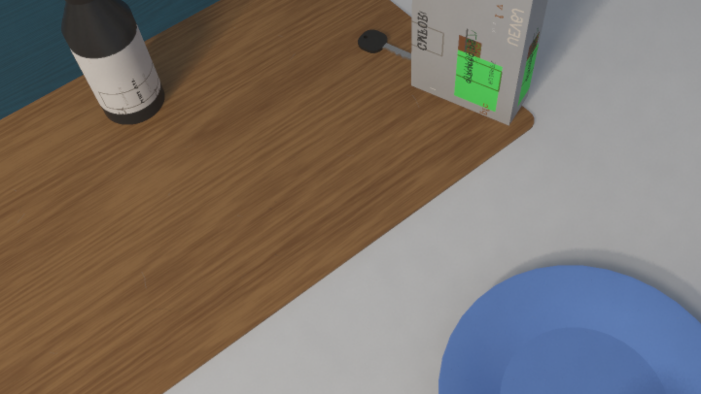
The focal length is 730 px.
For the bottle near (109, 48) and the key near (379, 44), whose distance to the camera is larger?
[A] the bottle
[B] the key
B
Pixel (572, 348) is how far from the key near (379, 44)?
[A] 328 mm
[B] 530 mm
A
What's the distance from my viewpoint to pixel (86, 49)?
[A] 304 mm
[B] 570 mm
B
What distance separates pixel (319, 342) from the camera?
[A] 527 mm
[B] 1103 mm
A
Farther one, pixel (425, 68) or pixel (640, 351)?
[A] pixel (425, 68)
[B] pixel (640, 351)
A
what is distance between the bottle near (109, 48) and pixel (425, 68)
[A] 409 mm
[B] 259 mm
B
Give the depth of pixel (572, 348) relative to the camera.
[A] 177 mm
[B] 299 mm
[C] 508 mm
C
